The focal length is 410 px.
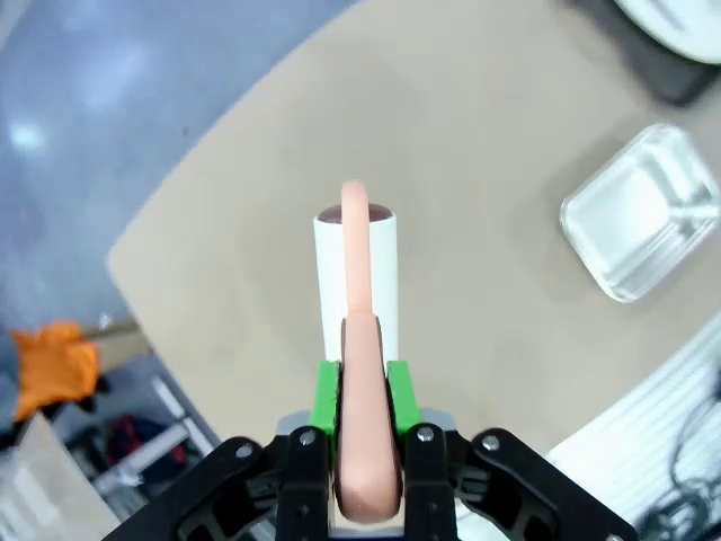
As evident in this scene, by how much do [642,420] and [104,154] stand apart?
205.0 cm

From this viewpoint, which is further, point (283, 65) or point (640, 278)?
point (283, 65)

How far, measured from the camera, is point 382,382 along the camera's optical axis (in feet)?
0.443

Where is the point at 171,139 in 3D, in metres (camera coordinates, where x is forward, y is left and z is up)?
(1.442, 0.743, 0.544)

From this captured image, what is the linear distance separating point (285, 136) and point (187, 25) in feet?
4.653

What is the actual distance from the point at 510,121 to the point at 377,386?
39.5cm

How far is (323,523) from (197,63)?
1.715 metres

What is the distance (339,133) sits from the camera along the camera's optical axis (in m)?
0.465

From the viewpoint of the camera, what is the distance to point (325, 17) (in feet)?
4.192

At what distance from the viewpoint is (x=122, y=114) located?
148.9 cm

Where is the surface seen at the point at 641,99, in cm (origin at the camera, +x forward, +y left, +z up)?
(38.0, -34.2, 21.5)

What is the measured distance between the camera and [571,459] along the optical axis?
0.573 metres

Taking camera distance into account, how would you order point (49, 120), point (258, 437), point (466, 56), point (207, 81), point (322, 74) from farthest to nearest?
point (49, 120) > point (207, 81) > point (258, 437) > point (322, 74) > point (466, 56)

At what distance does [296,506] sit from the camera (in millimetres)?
82

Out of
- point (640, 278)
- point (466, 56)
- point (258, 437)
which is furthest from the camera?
point (258, 437)

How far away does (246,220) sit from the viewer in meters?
0.500

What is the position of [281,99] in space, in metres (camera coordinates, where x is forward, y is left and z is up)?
(0.478, 0.099, 0.223)

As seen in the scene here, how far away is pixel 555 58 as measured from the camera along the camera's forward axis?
401 mm

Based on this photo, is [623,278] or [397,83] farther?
[397,83]

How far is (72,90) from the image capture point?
61.39 inches

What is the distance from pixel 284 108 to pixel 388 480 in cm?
47.1
